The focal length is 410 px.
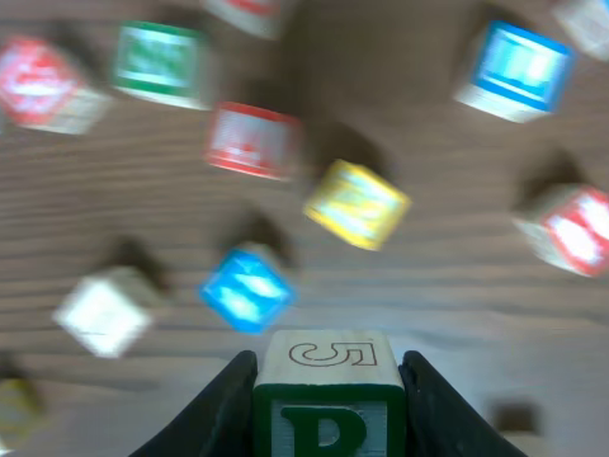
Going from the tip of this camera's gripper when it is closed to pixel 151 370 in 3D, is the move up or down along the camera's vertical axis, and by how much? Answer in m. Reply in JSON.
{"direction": "down", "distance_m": 0.045}

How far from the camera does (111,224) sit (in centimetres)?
22.5

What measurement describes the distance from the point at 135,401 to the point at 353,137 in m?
0.189

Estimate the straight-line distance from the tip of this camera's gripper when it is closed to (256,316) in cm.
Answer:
10.3

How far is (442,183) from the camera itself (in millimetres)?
213

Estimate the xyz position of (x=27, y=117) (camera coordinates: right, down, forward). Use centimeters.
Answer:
(-12.6, -5.0, 19.1)

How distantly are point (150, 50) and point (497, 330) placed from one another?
0.222 meters

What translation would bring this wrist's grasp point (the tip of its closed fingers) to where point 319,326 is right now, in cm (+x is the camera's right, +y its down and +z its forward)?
(0.5, 2.0, 12.9)

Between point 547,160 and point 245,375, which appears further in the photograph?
point 547,160

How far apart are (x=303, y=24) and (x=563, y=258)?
17.1cm

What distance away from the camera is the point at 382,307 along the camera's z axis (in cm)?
22.1

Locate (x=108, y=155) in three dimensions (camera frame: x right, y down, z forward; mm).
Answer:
(-103, -38, 222)

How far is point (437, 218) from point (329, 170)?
6.2cm

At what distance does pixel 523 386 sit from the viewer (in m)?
0.221

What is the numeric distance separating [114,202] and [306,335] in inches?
6.62

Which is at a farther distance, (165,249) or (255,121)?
(165,249)

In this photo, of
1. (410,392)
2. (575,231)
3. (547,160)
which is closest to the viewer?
(410,392)

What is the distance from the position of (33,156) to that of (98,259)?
6.4 centimetres

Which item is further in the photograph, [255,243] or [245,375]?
[255,243]

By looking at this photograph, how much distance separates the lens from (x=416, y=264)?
8.57 inches

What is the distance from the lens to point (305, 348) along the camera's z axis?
0.293ft

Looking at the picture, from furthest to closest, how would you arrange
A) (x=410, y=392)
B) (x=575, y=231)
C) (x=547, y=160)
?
1. (x=547, y=160)
2. (x=575, y=231)
3. (x=410, y=392)

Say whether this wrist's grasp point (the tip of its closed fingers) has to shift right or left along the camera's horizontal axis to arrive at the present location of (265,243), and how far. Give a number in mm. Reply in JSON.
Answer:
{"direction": "left", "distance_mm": 24}

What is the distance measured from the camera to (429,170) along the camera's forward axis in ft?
0.697

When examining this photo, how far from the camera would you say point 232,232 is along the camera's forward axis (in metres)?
0.222

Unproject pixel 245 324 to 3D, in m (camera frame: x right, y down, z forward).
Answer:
(-0.027, 0.045, 0.195)

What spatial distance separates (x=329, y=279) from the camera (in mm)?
221
